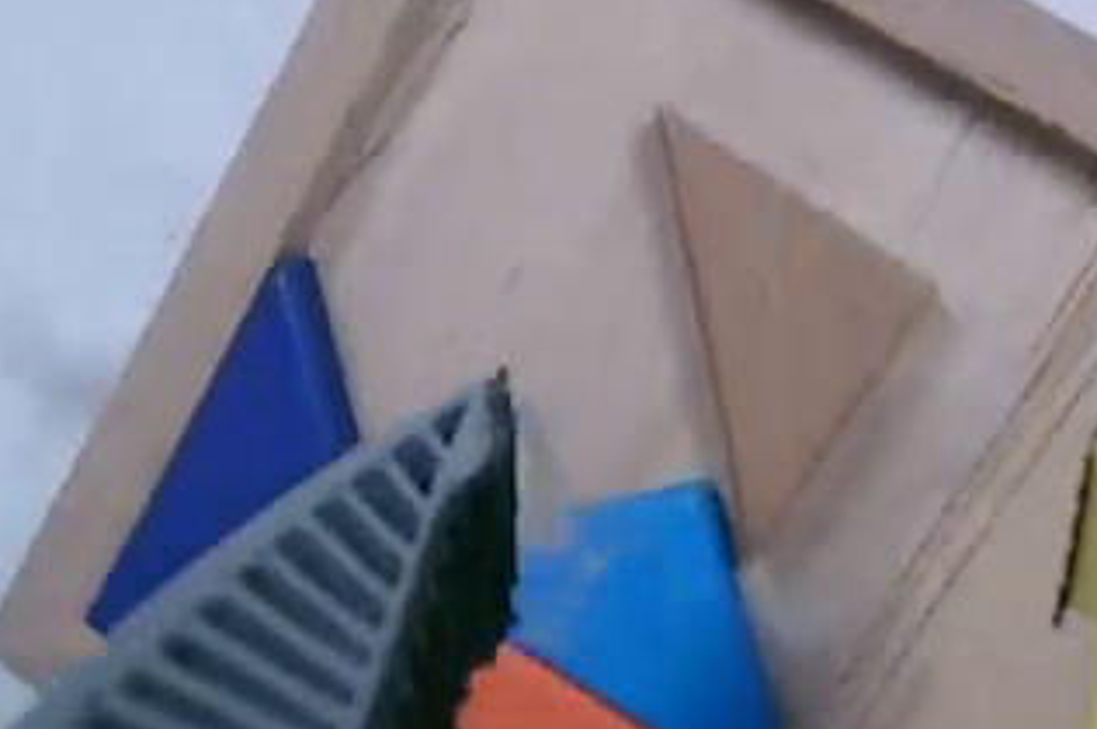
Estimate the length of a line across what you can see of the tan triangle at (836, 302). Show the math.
Actual size ≈ 2.5 cm
Endpoints: (703, 329), (927, 284)
Size in the image = √((927 - 703)² + (329 - 284)²) = 228 px
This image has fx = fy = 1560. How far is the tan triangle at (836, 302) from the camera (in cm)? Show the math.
Distance from the camera = focal length × actual size / size in the image = 1560 × 2.5 / 228 = 17.1 cm
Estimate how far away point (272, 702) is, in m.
0.091
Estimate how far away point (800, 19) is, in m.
0.169
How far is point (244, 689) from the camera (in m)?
0.092
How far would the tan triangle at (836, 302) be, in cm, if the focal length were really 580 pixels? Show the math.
Distance from the camera = focal length × actual size / size in the image = 580 × 2.5 / 228 = 6.4 cm
